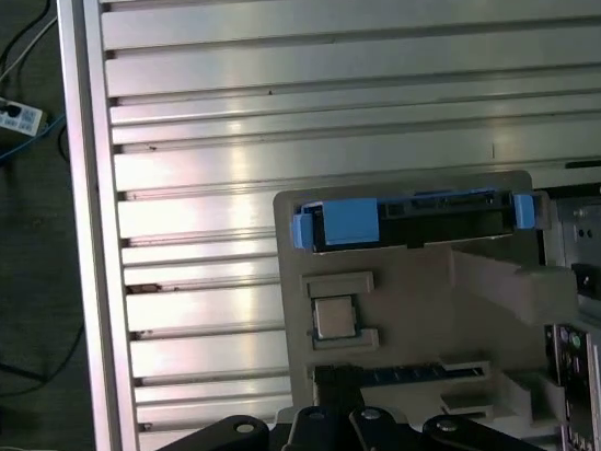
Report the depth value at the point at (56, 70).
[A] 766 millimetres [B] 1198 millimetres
[B]

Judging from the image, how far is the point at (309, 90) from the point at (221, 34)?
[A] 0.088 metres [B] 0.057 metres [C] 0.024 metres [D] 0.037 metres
[A]

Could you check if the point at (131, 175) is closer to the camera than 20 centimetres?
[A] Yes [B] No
[B]

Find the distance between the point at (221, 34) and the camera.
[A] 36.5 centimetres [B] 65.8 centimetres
[A]

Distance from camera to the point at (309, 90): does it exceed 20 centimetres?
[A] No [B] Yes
[B]

